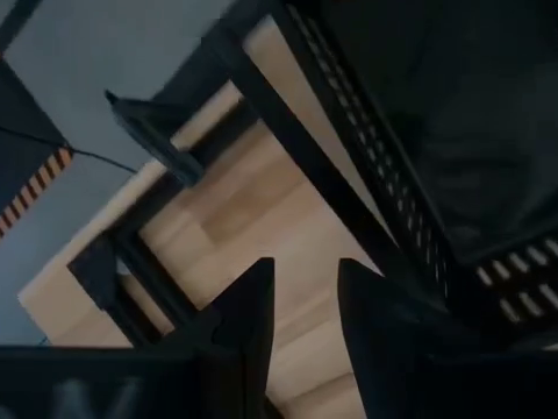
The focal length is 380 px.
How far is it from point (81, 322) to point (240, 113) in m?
0.29

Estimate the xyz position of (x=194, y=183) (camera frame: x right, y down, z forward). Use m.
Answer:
(-0.073, -0.023, 0.327)

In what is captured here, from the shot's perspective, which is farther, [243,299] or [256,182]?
[256,182]

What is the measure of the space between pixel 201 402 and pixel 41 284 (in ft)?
1.51

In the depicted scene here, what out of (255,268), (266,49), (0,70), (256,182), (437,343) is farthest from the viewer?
(0,70)

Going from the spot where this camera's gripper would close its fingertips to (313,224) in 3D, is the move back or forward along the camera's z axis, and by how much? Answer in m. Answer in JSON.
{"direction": "forward", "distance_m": 0.222}

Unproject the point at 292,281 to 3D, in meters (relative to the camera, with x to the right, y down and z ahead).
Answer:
(0.012, 0.066, 0.348)

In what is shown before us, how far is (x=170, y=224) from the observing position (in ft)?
1.21

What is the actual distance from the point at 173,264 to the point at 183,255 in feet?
0.05

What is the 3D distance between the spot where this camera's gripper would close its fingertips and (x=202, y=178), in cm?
25.8

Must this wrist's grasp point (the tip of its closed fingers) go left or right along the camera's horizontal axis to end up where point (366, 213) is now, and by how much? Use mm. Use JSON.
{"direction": "right", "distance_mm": 24}

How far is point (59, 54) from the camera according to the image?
1.22 m

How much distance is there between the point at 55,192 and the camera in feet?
4.36

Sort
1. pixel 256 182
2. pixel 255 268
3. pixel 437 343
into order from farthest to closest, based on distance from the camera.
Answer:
1. pixel 256 182
2. pixel 255 268
3. pixel 437 343

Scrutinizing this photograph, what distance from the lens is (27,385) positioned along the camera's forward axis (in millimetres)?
34

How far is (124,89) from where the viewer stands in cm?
118.3

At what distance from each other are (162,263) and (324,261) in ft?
0.54

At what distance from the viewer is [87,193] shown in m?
1.29

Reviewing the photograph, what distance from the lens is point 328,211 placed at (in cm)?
32.7

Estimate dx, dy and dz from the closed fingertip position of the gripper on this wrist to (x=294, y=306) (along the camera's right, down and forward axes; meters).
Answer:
(0.005, 0.071, 0.243)

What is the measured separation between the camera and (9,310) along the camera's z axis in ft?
4.92

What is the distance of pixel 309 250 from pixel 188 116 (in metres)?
0.16

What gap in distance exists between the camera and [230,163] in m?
0.34

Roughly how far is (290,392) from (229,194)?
0.674 feet

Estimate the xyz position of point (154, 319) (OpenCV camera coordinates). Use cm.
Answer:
(-12.8, 11.3, 38.4)

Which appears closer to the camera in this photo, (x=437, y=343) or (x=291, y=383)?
(x=437, y=343)

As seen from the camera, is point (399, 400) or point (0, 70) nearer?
point (399, 400)
